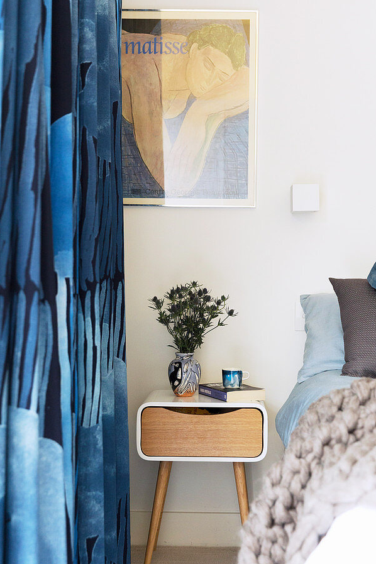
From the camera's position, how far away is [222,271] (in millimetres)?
2559

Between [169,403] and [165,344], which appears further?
[165,344]

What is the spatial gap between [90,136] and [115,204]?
0.38 m

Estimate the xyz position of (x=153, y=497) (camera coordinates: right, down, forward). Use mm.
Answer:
(-153, 966, 2568)

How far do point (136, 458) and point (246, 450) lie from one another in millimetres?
660

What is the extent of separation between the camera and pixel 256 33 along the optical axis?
2511 millimetres

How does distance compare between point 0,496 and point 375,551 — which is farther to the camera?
point 0,496

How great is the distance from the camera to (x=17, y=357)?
2.97ft

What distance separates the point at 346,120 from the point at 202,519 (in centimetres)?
190

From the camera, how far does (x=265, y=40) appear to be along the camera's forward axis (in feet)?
8.27

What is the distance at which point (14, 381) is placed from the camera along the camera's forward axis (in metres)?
0.91

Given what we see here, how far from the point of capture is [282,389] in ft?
8.33

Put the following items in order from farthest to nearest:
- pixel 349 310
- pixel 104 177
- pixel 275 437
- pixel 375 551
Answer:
pixel 275 437
pixel 349 310
pixel 104 177
pixel 375 551

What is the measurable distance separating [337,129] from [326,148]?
10cm

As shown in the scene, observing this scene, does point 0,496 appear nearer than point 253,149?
Yes

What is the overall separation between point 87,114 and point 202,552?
1.95m

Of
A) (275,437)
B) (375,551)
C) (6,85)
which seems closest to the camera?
(375,551)

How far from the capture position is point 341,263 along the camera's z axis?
2.53 meters

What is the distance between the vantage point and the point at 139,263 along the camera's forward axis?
2584mm

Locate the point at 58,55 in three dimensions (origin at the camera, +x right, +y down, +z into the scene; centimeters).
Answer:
(-25, -43, 107)

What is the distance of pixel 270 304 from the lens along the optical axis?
2542 millimetres

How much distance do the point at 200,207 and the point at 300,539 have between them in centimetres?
212

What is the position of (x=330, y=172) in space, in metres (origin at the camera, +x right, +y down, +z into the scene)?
(0.65, -0.50, 2.53)
